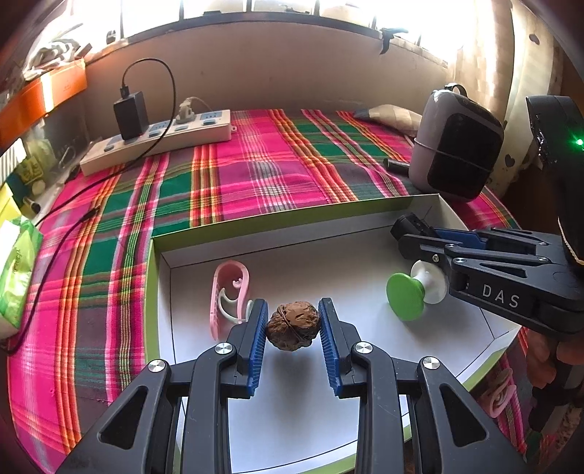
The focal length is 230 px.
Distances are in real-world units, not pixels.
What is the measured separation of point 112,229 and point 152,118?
34.7cm

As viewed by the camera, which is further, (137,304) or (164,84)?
(164,84)

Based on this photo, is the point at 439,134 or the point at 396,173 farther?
the point at 396,173

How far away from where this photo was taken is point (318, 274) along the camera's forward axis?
6.10 inches

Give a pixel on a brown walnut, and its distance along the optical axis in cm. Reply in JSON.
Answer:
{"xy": [293, 325], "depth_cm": 9.6}

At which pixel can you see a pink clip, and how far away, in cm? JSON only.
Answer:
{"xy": [229, 292], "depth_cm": 13.0}

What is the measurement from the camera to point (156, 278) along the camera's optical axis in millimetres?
118

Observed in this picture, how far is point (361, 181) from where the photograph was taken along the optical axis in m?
0.23

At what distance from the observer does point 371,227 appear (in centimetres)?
18.1

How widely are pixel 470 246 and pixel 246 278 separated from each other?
161mm

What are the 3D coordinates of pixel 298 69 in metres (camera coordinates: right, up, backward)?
(0.014, 0.380, -0.368)

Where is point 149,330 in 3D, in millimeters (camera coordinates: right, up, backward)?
(-70, -41, -90)

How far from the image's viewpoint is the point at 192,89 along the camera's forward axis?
347 mm

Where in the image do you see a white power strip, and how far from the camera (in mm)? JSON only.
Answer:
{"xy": [198, 134], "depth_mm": 256}

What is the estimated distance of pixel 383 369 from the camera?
0.06 meters

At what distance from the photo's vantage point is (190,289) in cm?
13.9

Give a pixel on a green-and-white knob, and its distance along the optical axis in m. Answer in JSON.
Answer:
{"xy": [409, 294], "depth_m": 0.122}

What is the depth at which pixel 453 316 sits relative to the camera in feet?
0.46

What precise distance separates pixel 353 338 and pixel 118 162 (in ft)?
1.17

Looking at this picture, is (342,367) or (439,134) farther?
(439,134)

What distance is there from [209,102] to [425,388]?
526mm

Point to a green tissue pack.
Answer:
(16, 263)
